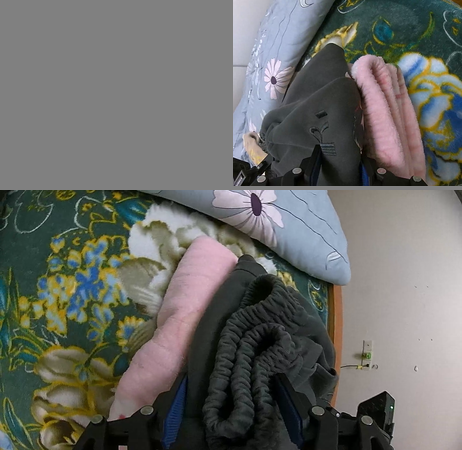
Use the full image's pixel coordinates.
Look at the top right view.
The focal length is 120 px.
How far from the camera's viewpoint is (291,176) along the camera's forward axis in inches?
2.31

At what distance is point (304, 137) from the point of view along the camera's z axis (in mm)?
119

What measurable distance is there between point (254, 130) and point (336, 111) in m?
0.667

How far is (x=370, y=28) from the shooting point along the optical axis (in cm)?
18.6

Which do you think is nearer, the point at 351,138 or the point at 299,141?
the point at 351,138

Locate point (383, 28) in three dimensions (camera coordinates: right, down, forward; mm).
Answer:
(59, -106, 171)

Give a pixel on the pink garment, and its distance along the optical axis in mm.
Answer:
[384, 118], 90 mm

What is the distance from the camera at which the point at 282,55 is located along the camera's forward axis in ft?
0.948

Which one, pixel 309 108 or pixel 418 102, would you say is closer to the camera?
pixel 309 108

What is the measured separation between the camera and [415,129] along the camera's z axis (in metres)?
0.104

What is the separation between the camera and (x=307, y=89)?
13.0cm

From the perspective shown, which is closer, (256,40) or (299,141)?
(299,141)

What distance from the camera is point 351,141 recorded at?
9.2 cm

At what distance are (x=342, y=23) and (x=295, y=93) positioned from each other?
187 millimetres

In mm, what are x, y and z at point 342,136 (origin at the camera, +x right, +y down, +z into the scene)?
(-4, 35, 93)

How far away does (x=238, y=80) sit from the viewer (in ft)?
3.736

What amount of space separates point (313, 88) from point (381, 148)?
90mm

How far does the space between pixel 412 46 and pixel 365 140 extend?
13.9cm
